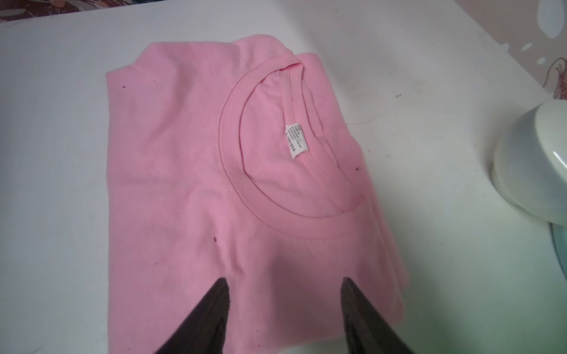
distance from camera to the point at [510, 290]?
Answer:
around 0.186 metres
Give me the depth of the point at [405, 67].
Answer:
around 0.270 metres
Estimate depth: the point at [477, 208].
Answer:
around 0.211 metres
From where the camera stands, is the point at [263, 37] or the point at [303, 270] closer?
Answer:
the point at [303, 270]
Is the point at [397, 30] more in the foreground than the point at [89, 261]?
Answer:
no
In the actual world, the point at [477, 208] is how far from the point at [263, 37]?
Answer:
around 0.304 metres
From the point at [89, 261], how far is the point at [510, 290]?
Answer:
around 0.359 metres
